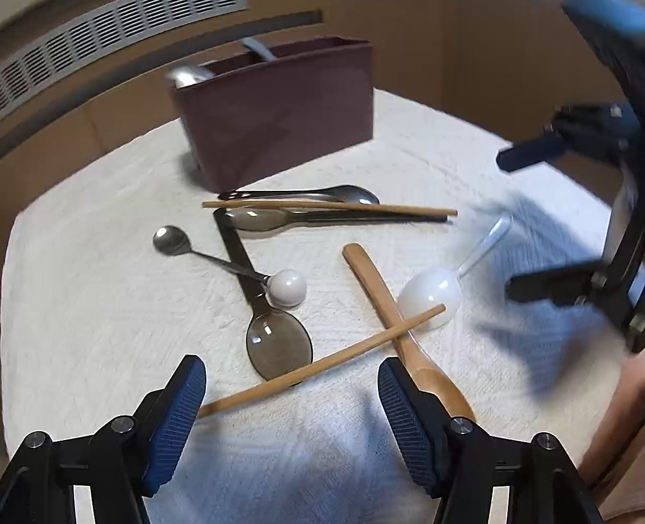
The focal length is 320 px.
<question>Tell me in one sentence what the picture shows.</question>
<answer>Black robot grippers surround a table with a white covering, on which assorted spoons and wooden sticks lie in front of a dark purplish-brown container.</answer>
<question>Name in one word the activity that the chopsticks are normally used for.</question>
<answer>Eating.</answer>
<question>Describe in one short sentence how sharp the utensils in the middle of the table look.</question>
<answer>They look reasonably sharp, with clear edges.</answer>
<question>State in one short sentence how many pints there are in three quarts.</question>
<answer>There are six pints in three quarts.</answer>
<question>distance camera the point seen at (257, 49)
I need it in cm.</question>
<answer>25.5</answer>
